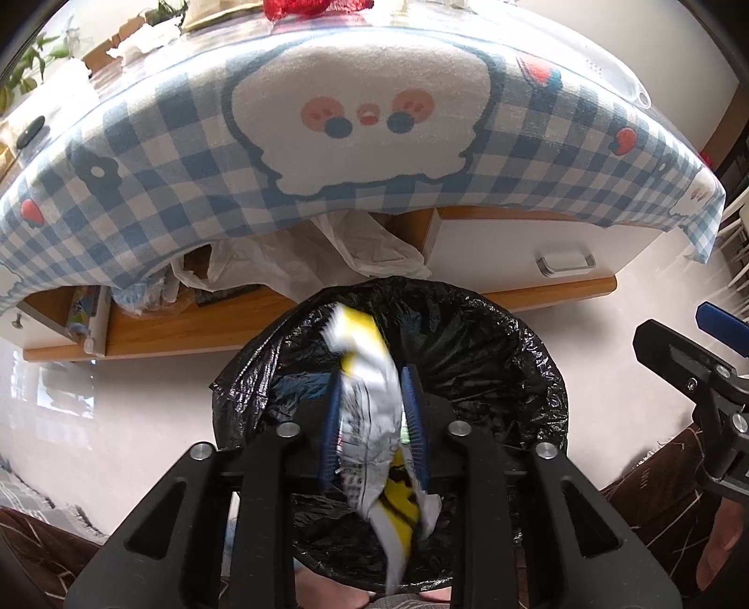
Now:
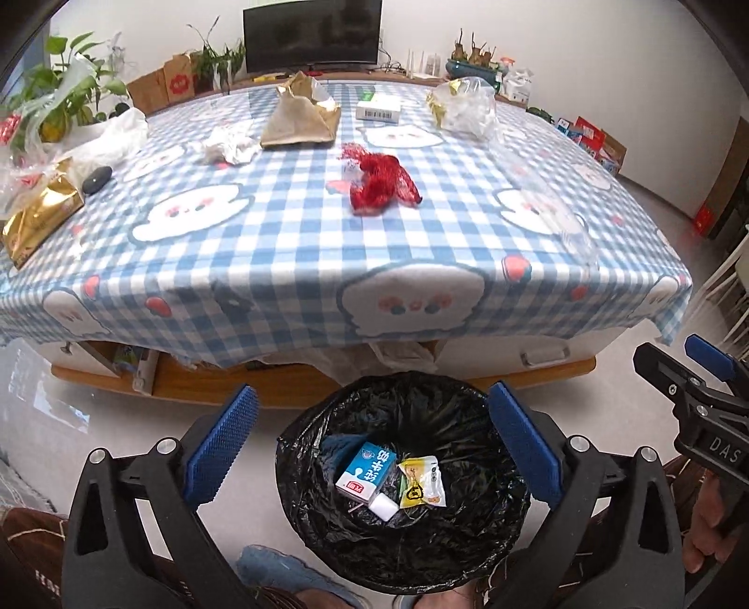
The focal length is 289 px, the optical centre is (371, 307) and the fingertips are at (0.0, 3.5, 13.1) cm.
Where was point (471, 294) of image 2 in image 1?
[468, 94]
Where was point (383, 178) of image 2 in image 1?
out of view
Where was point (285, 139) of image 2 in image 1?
[211, 15]
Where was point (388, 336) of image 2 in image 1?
[335, 193]
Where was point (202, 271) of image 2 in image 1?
[63, 138]
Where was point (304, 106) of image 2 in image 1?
out of view
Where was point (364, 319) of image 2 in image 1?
[285, 156]
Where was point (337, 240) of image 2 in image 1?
[234, 44]
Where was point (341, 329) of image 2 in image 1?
[253, 182]
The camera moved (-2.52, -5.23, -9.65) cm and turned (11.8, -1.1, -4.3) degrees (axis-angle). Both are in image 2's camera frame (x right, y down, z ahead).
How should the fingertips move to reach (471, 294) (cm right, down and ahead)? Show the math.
In image 1: (468, 94)
Lens distortion: too large to triangulate
Depth by eye ≈ 19.5 cm
Right of the camera ≈ 7.1 cm
Down from the camera ≈ -0.9 cm
From the fingertips = (right, down, depth) - fingertips = (7.1, -0.9, 19.5) - (0.0, 3.5, 13.1) = (7.1, -4.4, 6.4) cm
Would the fingertips close on that exact spot? no
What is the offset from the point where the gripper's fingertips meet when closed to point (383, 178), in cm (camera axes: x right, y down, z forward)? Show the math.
In image 1: out of view, so can't triangulate
Depth by eye ≈ 20.1 cm
Right of the camera ≈ 0.9 cm
Down from the camera ≈ -9.7 cm
From the fingertips = (right, down, depth) - fingertips = (0.9, -9.7, 20.1) - (0.0, 3.5, 13.1) = (0.9, -13.2, 7.0) cm
Would the fingertips close on that exact spot? no
